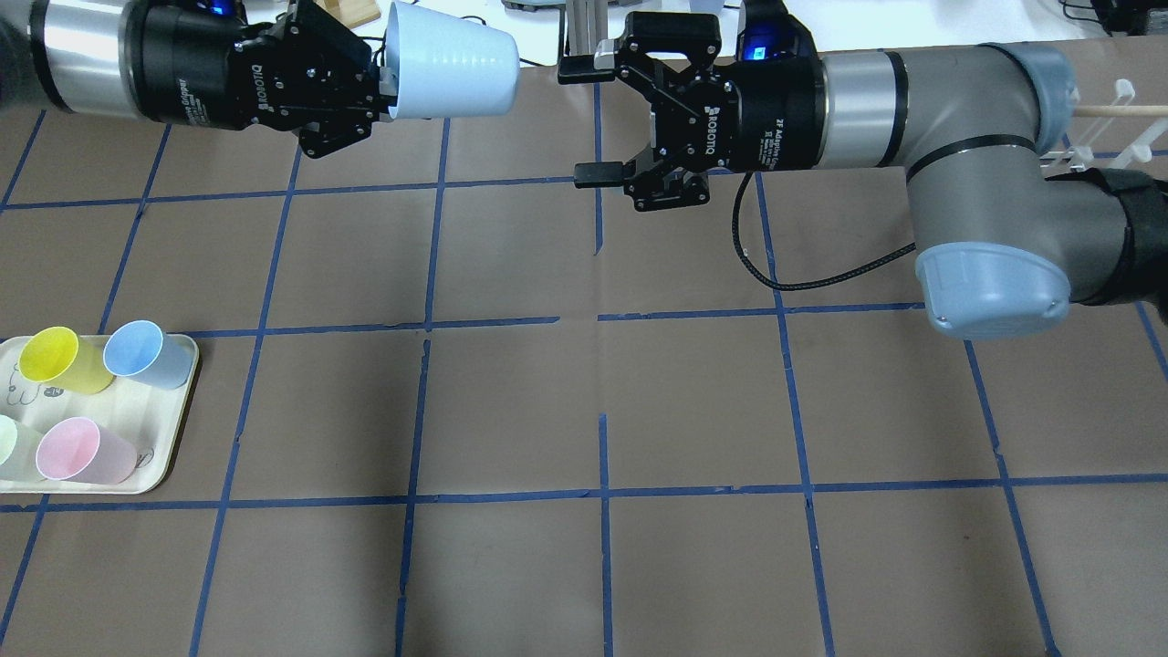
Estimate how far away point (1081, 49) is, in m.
1.04
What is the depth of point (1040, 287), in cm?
35.8
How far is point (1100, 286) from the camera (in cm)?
37.9
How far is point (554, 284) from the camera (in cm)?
90.9
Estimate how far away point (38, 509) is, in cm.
81.4
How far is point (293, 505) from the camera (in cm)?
79.9
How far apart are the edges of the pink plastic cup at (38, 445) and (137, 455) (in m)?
0.10
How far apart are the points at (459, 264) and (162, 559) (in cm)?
52.5
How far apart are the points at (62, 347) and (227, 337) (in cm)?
19.9
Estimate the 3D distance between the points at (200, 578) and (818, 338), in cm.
83.6
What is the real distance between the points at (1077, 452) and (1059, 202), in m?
0.56
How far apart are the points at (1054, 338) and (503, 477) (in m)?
0.74
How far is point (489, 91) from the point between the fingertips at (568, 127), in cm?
6.1
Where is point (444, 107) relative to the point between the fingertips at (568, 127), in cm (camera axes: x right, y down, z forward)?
-8.5, -0.7, -2.1
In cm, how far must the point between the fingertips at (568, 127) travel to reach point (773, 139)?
14.4
